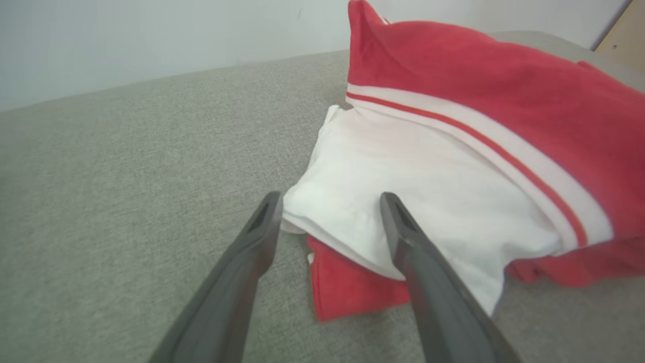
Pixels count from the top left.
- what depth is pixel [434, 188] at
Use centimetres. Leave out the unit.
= 11.7
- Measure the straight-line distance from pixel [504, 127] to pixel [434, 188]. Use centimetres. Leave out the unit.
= 4.8
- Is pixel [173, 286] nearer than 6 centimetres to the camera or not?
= no
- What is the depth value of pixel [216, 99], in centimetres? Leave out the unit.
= 20.8
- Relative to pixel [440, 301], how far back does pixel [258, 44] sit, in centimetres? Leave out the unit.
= 34.9
